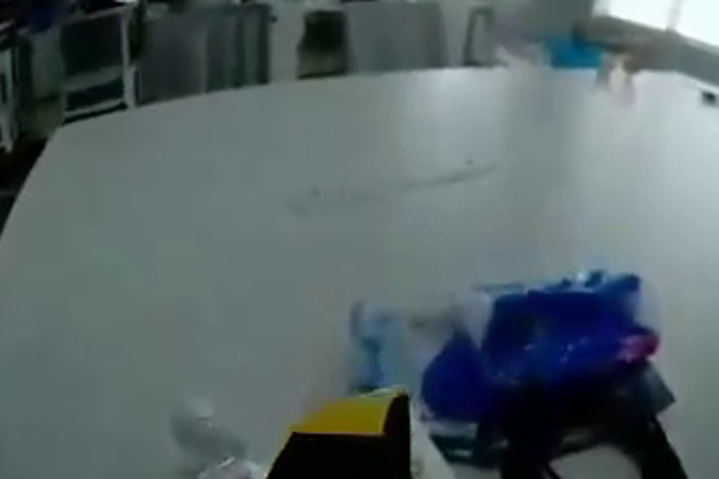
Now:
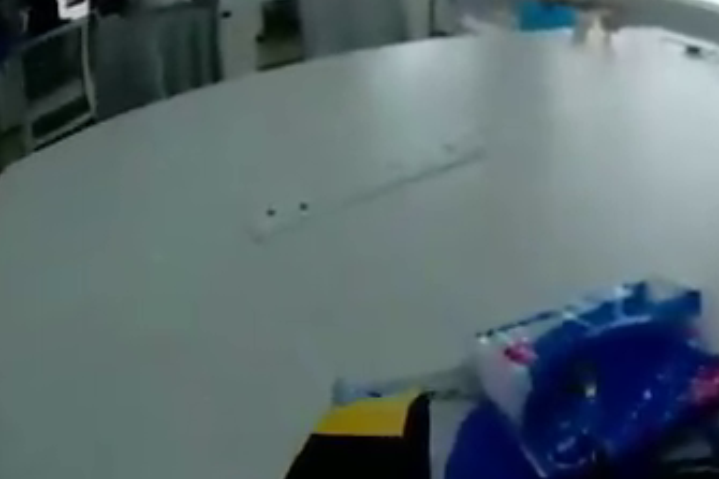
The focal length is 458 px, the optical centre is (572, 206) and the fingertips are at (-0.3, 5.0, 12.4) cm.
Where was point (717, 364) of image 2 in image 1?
[644, 332]
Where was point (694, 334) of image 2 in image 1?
[629, 308]
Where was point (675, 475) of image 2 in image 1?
[596, 404]
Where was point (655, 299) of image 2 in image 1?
[605, 279]
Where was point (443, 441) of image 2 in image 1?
[424, 359]
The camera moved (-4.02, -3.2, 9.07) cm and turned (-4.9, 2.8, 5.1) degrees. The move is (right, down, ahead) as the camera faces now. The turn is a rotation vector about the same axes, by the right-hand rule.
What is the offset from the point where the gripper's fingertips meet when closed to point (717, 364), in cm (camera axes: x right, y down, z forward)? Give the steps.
Same point in image 1: (644, 332)
Lens distortion: too large to triangulate
Estimated depth ≈ 25.2 cm
Right of the camera ≈ 8.7 cm
Down from the camera ≈ 9.4 cm
From the fingertips = (right, down, depth) - fingertips = (8.7, 9.4, 25.2) - (-0.3, 5.0, 12.4) = (9.0, 4.4, 12.8) cm
If I closed now, would that point be between the fingertips? no
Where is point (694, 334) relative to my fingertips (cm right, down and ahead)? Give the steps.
Same point in image 1: (629, 308)
Lens distortion: small
Without the rotation = (629, 308) rotated by (4.9, -2.8, -5.1) degrees = (613, 263)
Parallax in x = 613 - 694 = -81 px
Pixels from centre = 613 - 572 = 41 px
Depth = (focal length × move right - pixels from centre × move ahead) / parallax = (458 × (-4.02) - 41 × 9.07) / (-81) = (-1841.16 - 371.87) / (-81) = -2213.03 / (-81) = 27.3 cm
Right of the camera ≈ 7.7 cm
Down from the camera ≈ 8.0 cm
From the fingertips = (right, down, depth) - fingertips = (7.7, 8.0, 27.3) - (-0.3, 5.0, 12.4) = (8.0, 3.0, 14.9) cm
If I closed now, would that point be between the fingertips? no
